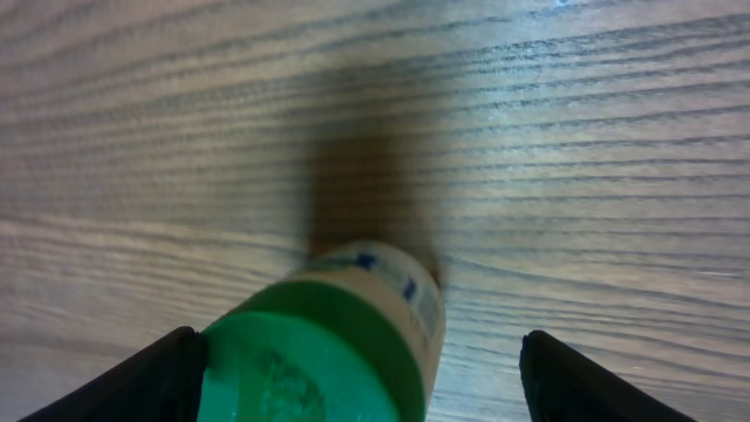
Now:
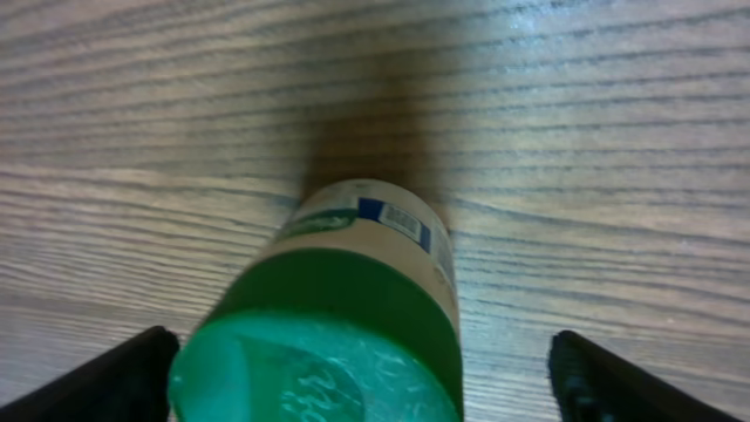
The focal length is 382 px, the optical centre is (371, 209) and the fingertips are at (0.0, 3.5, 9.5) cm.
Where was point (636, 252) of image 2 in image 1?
[602, 305]
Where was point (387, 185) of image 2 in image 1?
[384, 245]
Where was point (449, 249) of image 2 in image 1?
[436, 299]
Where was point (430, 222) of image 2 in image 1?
[418, 275]
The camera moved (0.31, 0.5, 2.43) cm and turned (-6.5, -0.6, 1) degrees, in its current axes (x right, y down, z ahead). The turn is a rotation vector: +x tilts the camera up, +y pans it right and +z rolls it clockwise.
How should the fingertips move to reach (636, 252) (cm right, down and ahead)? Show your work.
In image 1: (602, 305)
Lens distortion: small
With the camera's turn undone = (602, 305) rotated by (6.5, 0.6, -1) degrees = (604, 256)
Parallax in x = 604 - 636 = -32 px
Pixels from centre = 604 - 371 = 233 px
Depth = (focal length × move right - pixels from centre × move ahead) / parallax = (382 × 0.31 - 233 × 2.43) / (-32) = (118.42 - 566.19) / (-32) = -447.77 / (-32) = 14.0 cm
Right of the camera ≈ 9.9 cm
Down from the camera ≈ 1.6 cm
Offset = (right, down, depth) - fingertips = (9.9, 1.6, 14.0) - (0.0, 3.5, 9.5) = (9.9, -1.9, 4.5) cm
Between the fingers? no
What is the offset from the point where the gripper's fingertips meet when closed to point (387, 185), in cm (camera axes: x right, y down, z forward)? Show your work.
In image 1: (384, 245)
Lens distortion: small
With the camera's turn undone = (384, 245) rotated by (6.5, 0.6, -1) degrees = (388, 201)
Parallax in y = 201 - 185 = 16 px
Pixels from centre = 201 - 209 = -8 px
Depth = (focal length × move down - pixels from centre × move ahead) / parallax = (382 × 0.5 - (-8) × 2.43) / 16 = (191 - (-19.44)) / 16 = 210.44 / 16 = 13.2 cm
Right of the camera = (x - centre x) × depth / focal length = (387 - 371) × 13.2 / 382 = 0.6 cm
Down from the camera = (y - centre y) × depth / focal length = (185 - 209) × 13.2 / 382 = -0.8 cm
Offset = (right, down, depth) - fingertips = (0.6, -0.8, 13.2) - (0.0, 3.5, 9.5) = (0.6, -4.3, 3.7) cm
Between the fingers? no
